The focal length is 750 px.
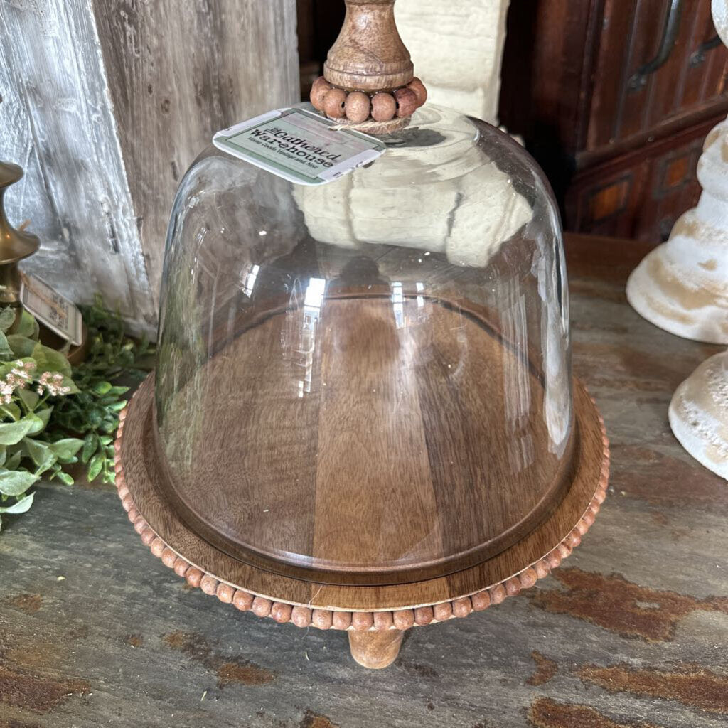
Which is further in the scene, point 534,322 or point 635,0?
point 635,0

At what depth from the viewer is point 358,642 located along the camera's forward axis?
0.67 meters

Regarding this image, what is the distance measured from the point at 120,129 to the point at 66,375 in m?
0.29

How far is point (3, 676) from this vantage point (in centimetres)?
69

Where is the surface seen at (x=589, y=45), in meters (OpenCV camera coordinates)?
(0.38, -0.53, 1.27)

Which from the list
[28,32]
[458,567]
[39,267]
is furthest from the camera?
[39,267]

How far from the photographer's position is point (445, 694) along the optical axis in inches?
27.0

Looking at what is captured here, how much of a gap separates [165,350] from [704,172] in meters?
0.77

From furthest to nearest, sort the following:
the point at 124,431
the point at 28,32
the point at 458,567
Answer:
the point at 28,32 > the point at 124,431 > the point at 458,567

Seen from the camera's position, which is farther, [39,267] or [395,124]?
[39,267]

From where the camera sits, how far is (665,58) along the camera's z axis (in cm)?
137

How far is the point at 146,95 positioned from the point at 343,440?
0.48 m

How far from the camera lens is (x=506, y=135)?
69cm

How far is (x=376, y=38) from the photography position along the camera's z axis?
22.0 inches

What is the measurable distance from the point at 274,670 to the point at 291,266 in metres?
0.38

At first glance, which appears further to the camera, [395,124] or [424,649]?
[424,649]

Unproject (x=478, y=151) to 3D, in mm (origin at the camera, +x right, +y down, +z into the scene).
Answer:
(98, -183, 646)

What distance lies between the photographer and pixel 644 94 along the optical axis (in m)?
1.39

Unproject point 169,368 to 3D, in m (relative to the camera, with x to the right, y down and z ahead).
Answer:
(-0.18, 0.00, 0.69)

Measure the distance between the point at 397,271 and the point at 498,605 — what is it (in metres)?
0.35

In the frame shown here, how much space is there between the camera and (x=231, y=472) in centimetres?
67

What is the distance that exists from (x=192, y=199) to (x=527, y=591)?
0.51 meters

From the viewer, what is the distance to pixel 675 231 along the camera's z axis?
3.67ft
